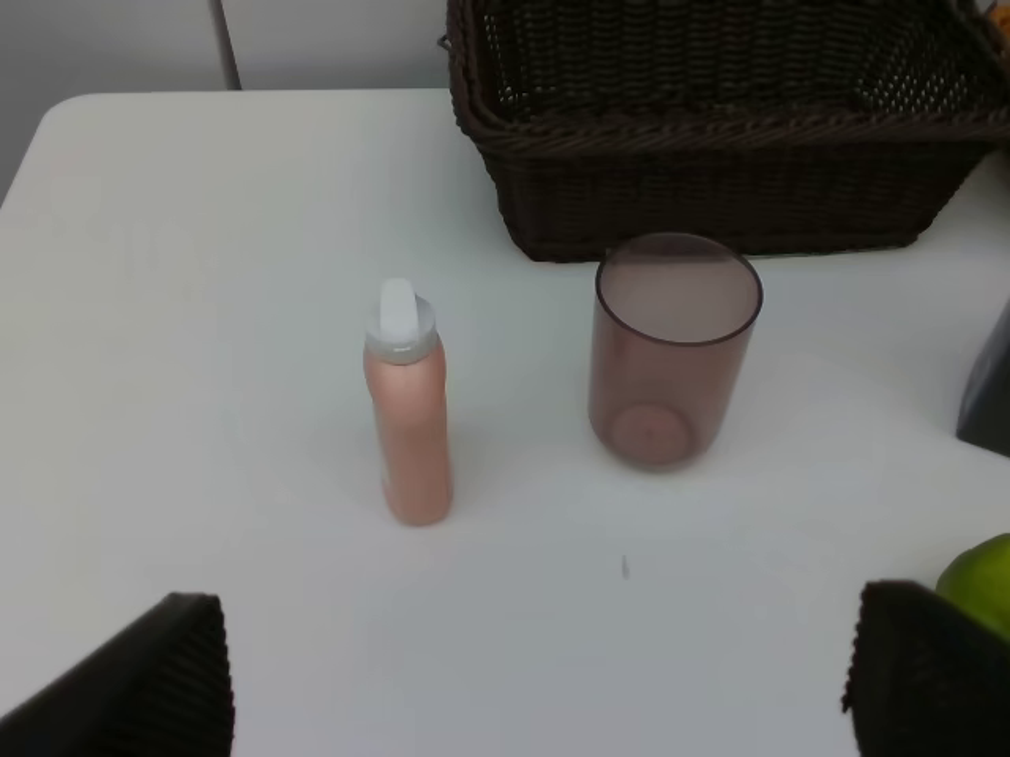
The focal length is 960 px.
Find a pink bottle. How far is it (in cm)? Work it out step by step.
Position in the image: (407, 410)
Edges: (373, 405), (446, 398)
Apparent size = √((446 − 373)² + (405 − 398)²) = 73 px
Actual size ≈ 2.9 cm
Depth = focal length × actual size ÷ apparent size = 960 × 2.9 ÷ 73 = 38.1 cm
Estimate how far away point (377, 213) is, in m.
0.58
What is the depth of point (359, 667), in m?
0.40
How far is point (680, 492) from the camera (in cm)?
45.3
